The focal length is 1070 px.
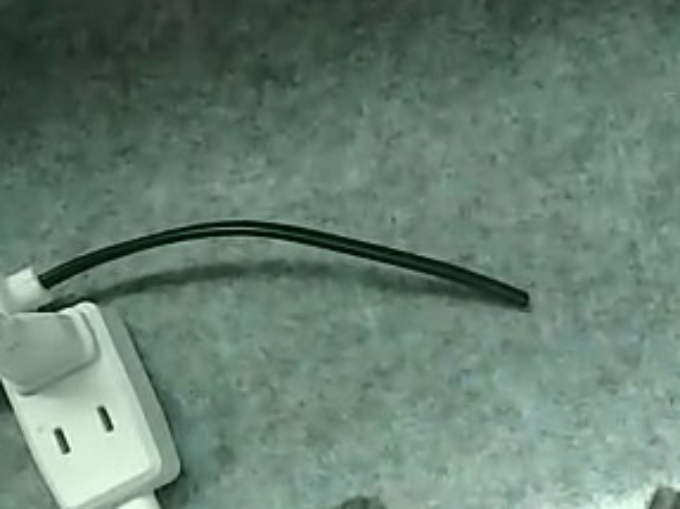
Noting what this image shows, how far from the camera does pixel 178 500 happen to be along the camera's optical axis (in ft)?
0.921

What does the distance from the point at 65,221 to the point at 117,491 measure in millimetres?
79

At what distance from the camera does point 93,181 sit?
0.307 metres

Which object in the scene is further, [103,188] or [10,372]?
[103,188]

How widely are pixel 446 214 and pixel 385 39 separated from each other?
0.178 ft

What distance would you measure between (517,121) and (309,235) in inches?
2.58

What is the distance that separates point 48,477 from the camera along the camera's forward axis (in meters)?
0.270

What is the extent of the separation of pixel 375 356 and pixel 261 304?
3.4 cm

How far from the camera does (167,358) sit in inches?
11.46

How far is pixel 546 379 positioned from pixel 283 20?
12.7 centimetres

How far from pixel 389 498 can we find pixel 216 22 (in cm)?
14.3

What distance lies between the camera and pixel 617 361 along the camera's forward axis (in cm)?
27.1

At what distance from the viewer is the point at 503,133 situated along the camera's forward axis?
292mm

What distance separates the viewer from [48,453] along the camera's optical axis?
27.1 cm

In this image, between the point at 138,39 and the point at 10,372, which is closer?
the point at 10,372

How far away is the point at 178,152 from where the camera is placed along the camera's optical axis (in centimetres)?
30.5

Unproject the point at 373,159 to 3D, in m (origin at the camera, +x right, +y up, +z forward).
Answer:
(0.009, 0.026, 0.296)

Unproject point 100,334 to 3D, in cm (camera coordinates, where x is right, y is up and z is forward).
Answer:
(-6.0, -2.1, 27.7)

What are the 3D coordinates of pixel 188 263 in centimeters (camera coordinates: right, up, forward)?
(-4.1, -0.3, 29.7)

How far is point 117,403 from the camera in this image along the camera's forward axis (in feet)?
0.890
